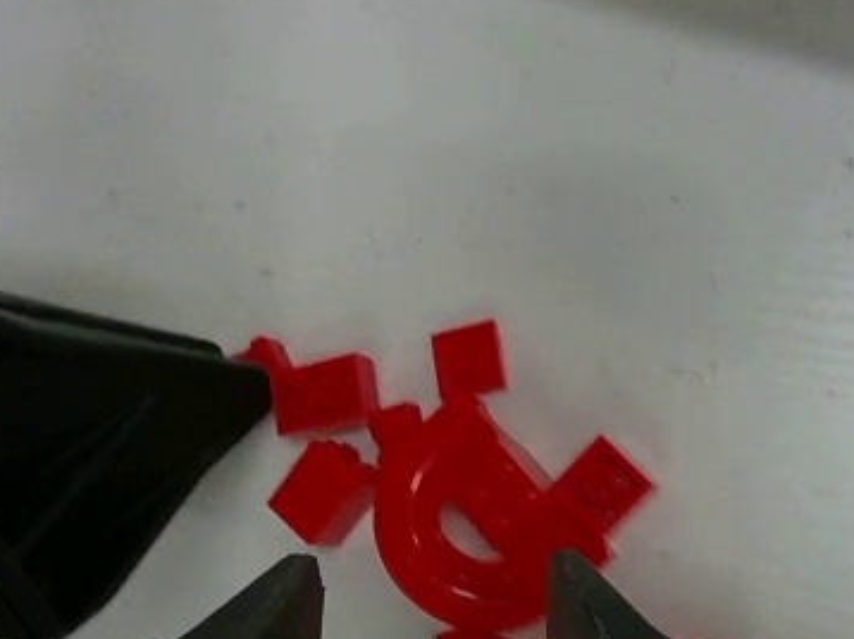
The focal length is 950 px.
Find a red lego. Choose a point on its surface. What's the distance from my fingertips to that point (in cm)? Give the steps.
Where the fingertips would meet: at (432, 572), depth ~ 14.9 cm
Red lego: at (325, 492), depth ~ 21.7 cm
Ahead = object depth - fingertip depth = 21.7 - 14.9 = 6.8 cm
Right of the fingertips ~ -2.7 cm
Down from the fingertips ~ -1.0 cm
Distance = sqrt(ahead**2 + right**2 + down**2) = sqrt(6.8**2 + (-2.7)**2 + (-1.0)**2) = 7.4 cm
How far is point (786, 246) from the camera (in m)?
0.20
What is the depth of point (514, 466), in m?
0.20
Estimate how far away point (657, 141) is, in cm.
21.0
